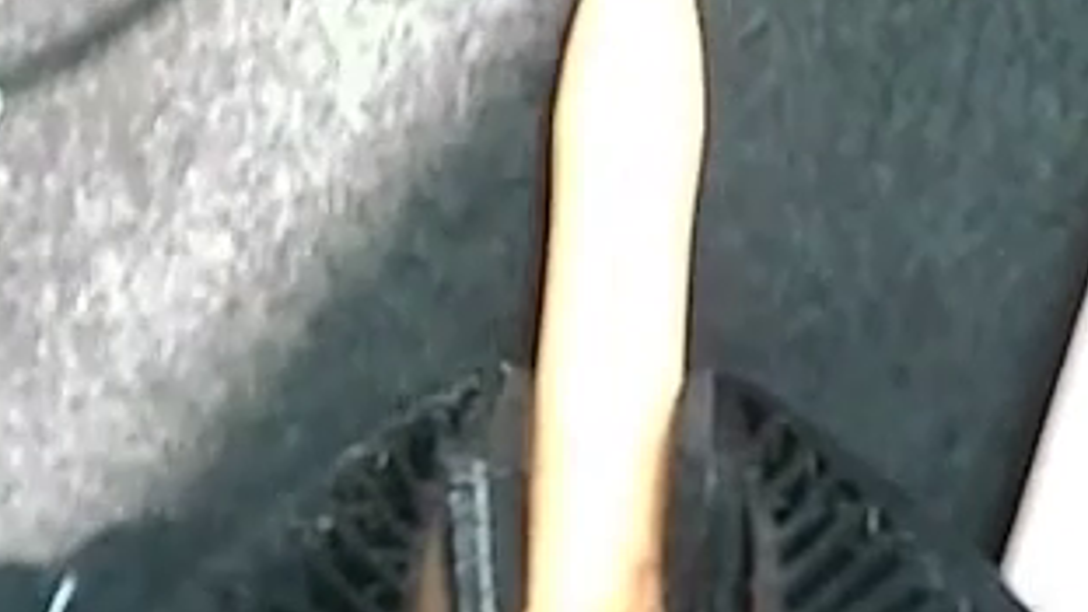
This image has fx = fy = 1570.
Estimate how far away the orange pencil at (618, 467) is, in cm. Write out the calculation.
True size ≈ 1.1 cm
Opposite edges: (530, 460), (669, 471)
Size in the image = √((669 - 530)² + (471 - 460)²) = 139 px
Depth = focal length × true size / size in the image = 1570 × 1.1 / 139 = 12.4 cm
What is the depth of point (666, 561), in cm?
12.5
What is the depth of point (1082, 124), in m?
0.14
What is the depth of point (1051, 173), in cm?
14.3
